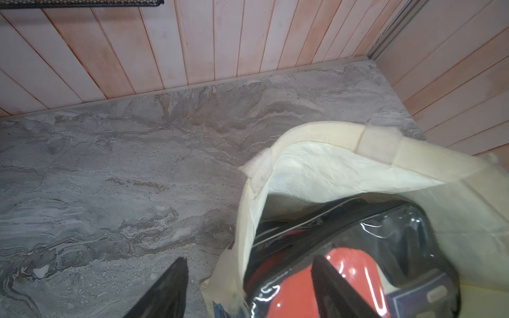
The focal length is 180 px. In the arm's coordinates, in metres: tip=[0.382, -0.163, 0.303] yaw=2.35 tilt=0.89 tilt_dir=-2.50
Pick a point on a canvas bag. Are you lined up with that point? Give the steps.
Canvas bag: at (327, 161)
Spot straight below the gripper: (239, 257)
Error right in the image ≈ 0.110 m
Error up in the image ≈ 0.096 m
Image right, in the arm's axes = (cos(yaw), sin(yaw)) = (cos(2.35), sin(2.35)) = (-0.703, 0.711)
Image up, in the arm's axes = (-sin(yaw), cos(yaw)) = (-0.711, -0.703)
Move = error right × image right + error up × image up = 0.110 × (-0.703, 0.711) + 0.096 × (-0.711, -0.703) = (-0.146, 0.011) m
Goal = tip + move = (0.382, -0.163) + (-0.146, 0.011) = (0.236, -0.152) m
Distance to move = √((-0.146)² + 0.011²) = 0.146 m
Lined up (within 0.02 m)? 0.146 ≥ 0.02, so no
